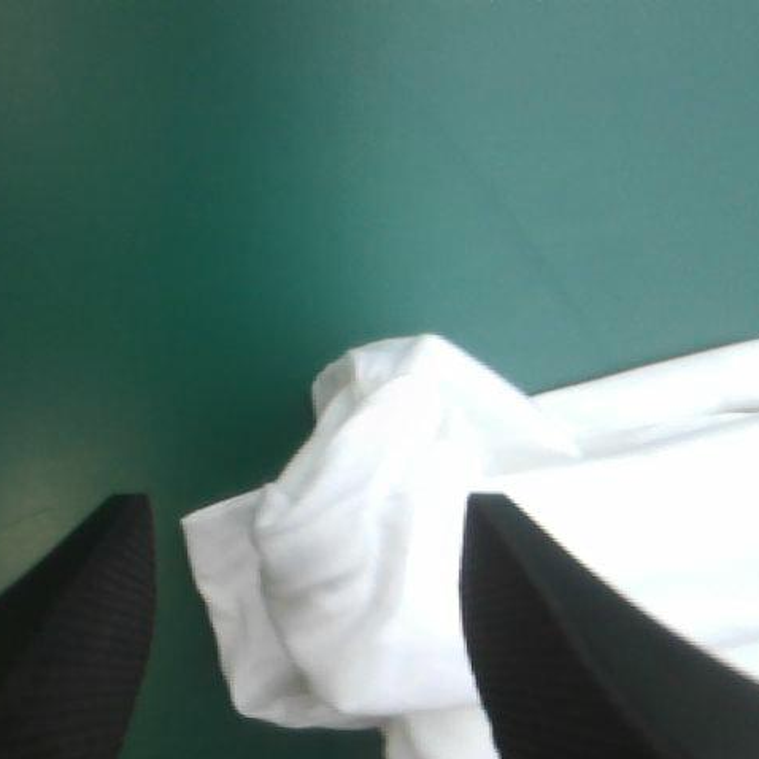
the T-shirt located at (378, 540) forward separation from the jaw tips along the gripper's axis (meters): 0.09
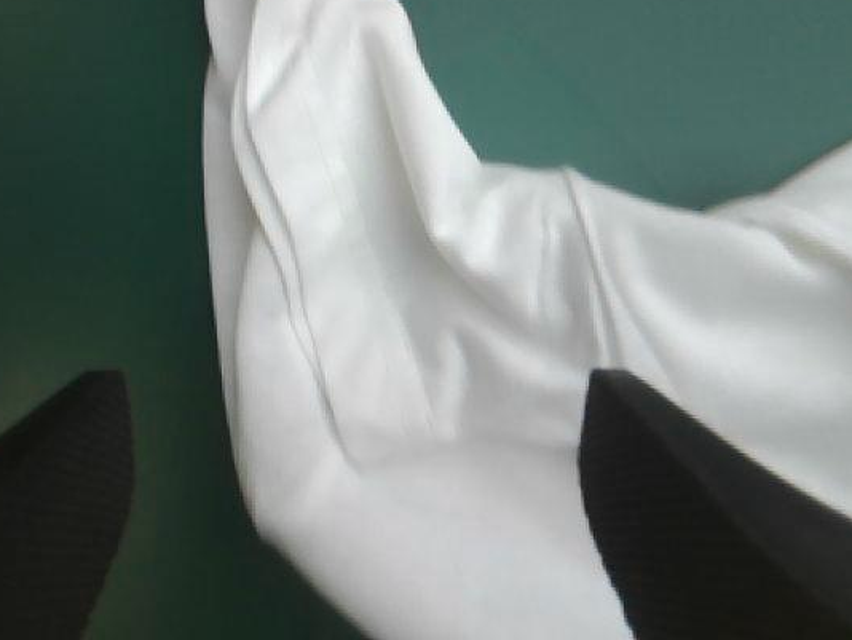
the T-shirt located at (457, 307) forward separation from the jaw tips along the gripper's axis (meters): 0.11
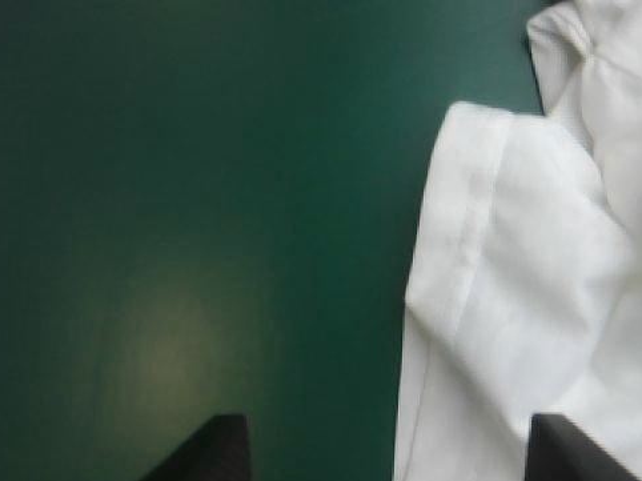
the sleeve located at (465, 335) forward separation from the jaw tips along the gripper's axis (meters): 0.11
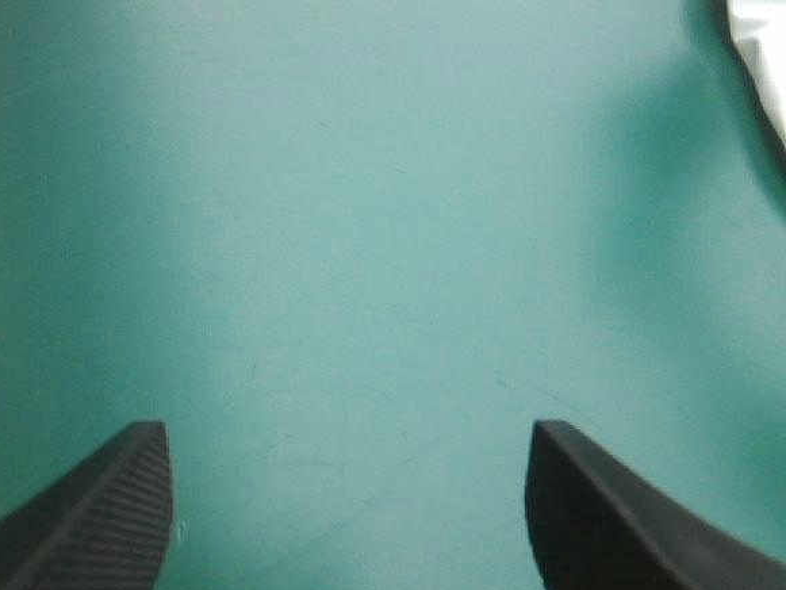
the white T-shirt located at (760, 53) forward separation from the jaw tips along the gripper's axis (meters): 0.33
